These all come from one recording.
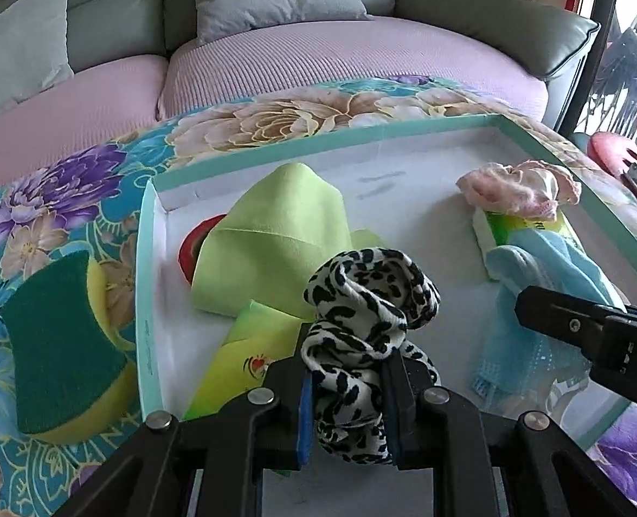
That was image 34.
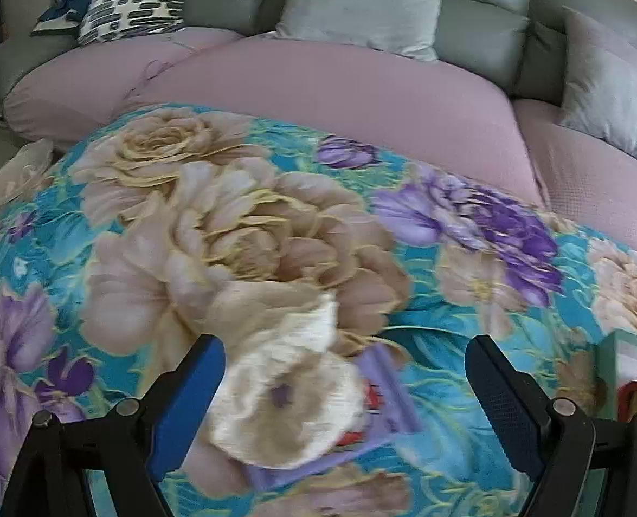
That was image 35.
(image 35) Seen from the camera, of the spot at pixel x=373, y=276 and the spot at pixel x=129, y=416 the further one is the spot at pixel x=373, y=276.
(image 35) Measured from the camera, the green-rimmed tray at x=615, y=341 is 7.2 in away.
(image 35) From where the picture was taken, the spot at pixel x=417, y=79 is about 20.8 in away.
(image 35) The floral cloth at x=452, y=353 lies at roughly 8.3 in from the camera.
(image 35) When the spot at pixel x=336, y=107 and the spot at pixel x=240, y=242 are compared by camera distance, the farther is the spot at pixel x=336, y=107.
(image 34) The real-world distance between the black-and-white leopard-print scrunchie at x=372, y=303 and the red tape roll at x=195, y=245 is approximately 4.5 in.
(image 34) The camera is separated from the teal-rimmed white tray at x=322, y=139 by 8.5 in.
